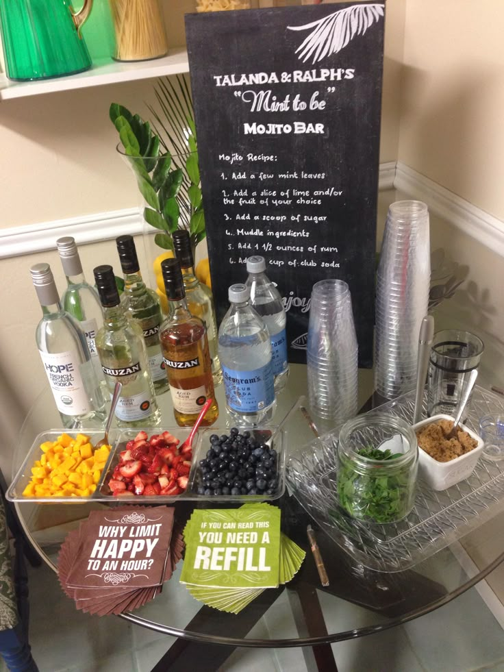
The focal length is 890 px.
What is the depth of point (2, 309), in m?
1.762
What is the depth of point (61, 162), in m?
1.629
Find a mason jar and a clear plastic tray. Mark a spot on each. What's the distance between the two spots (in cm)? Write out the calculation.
Mason jar: at (376, 473), depth: about 116.6 cm
Clear plastic tray: at (121, 444), depth: about 136.8 cm
Offset in the image plane: about 36.4 cm
Depth offset = 136.8 - 116.6 = 20.2 cm
Total distance = sqrt(offset in the image plane^2 + depth offset^2) = sqrt(36.4^2 + 20.2^2) = 41.6 cm
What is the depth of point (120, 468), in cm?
131.8
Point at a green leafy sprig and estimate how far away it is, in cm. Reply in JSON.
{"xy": [162, 178], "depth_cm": 141.8}
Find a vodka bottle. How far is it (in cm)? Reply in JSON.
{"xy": [66, 357], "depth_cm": 136.6}
